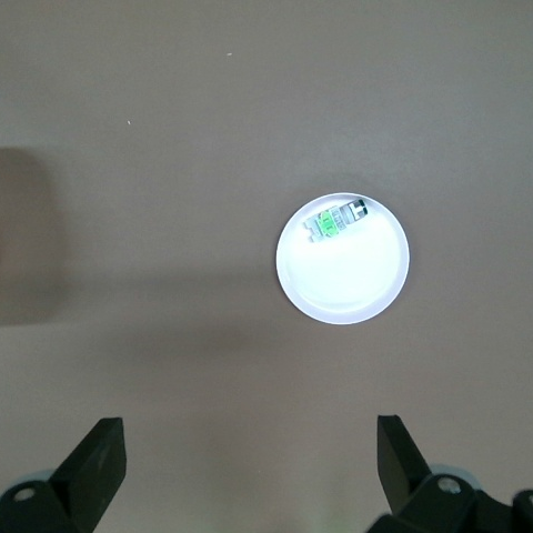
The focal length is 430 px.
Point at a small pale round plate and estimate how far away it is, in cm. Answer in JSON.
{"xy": [344, 278], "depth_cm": 61.7}
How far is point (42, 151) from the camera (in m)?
0.607
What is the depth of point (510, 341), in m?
0.624
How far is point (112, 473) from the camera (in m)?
0.139
